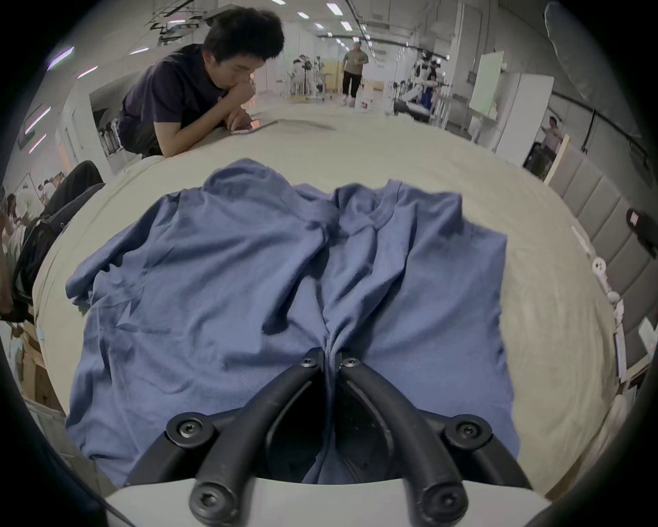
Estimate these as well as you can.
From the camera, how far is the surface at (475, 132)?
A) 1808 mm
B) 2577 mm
B
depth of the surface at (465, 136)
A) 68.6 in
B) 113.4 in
B
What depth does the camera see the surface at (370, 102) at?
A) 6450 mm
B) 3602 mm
B
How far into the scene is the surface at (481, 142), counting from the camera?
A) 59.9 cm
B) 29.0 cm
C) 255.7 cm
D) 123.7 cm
C
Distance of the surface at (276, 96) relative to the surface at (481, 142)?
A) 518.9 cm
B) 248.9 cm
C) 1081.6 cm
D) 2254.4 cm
A
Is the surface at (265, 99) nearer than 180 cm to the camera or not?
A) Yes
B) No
B
